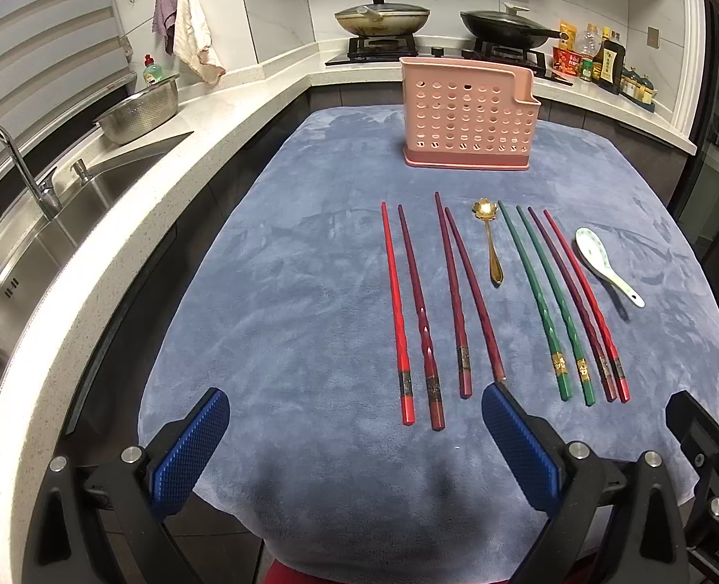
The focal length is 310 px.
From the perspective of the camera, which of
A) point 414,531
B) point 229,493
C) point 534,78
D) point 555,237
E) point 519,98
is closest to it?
point 414,531

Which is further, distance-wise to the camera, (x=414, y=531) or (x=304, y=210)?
(x=304, y=210)

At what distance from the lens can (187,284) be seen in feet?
1.225

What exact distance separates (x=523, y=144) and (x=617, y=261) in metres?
0.203

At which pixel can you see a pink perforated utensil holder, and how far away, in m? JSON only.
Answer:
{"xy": [470, 116], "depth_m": 0.325}

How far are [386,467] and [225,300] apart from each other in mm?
213

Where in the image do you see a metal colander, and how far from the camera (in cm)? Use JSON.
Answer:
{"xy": [139, 114], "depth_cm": 52.2}

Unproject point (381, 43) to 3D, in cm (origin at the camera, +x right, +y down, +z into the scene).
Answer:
(8.2, -84.9, 80.2)

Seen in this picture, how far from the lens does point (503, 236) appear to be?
0.300 metres

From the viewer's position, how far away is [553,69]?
0.800m

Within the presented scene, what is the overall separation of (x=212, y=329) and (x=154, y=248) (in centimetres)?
14.4

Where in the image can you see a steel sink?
(36, 252)

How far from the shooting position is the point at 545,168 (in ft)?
1.256

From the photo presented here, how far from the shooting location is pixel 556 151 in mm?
417

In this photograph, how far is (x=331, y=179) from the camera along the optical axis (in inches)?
15.57

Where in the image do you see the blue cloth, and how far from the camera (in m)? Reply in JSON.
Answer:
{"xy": [302, 282], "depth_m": 0.287}

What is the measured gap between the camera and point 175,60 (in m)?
0.627

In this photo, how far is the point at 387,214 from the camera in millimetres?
336

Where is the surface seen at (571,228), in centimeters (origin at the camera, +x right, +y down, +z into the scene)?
(25.2, -7.6, 30.0)

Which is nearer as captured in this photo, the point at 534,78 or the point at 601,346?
the point at 601,346

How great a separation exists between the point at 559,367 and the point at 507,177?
0.276m

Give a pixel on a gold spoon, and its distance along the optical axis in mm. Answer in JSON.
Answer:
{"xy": [490, 242], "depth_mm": 295}
